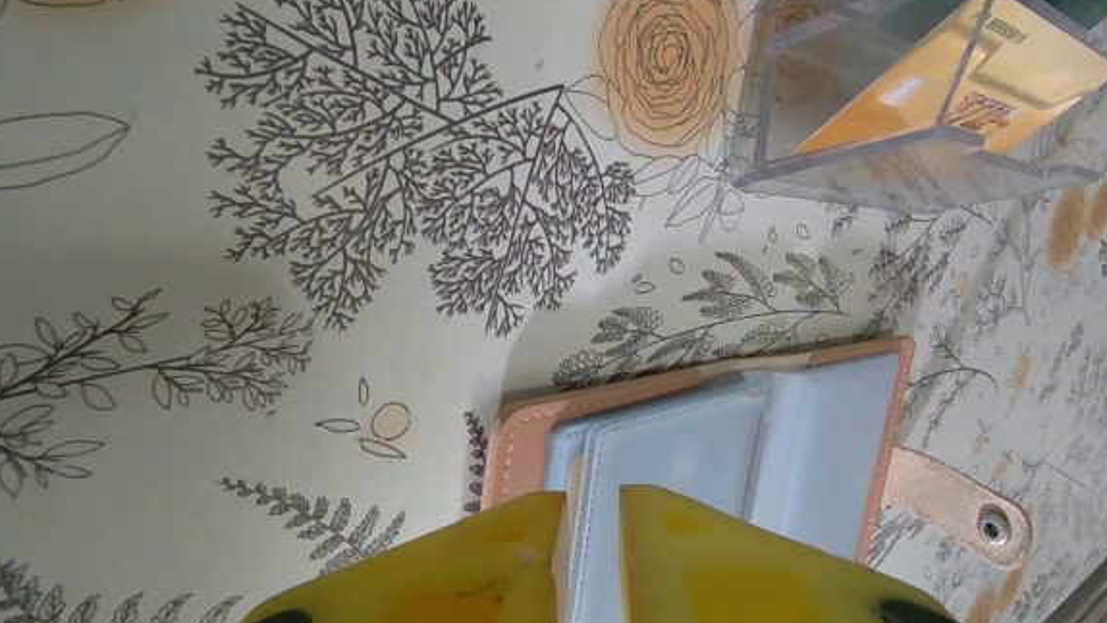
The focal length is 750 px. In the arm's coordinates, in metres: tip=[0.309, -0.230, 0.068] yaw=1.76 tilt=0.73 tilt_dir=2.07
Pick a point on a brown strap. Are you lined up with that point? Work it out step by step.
Brown strap: at (971, 515)
Going straight down, the gripper lands at: (401, 393)
Error right in the image ~ 0.171 m
Error up in the image ~ -0.086 m
Image right, in the arm's axes = (cos(yaw), sin(yaw)) = (cos(1.76), sin(1.76)) = (-0.188, 0.982)
Image up, in the arm's axes = (-sin(yaw), cos(yaw)) = (-0.982, -0.188)
Move = error right * image right + error up * image up = 0.171 * (-0.188, 0.982) + (-0.086) * (-0.982, -0.188) = (0.052, 0.184) m
Goal = tip + move = (0.309, -0.230) + (0.052, 0.184) = (0.361, -0.046) m
Length of the move = sqrt(0.052**2 + 0.184**2) = 0.191 m
Lined up (within 0.02 m)? 0.191 >= 0.02, so no
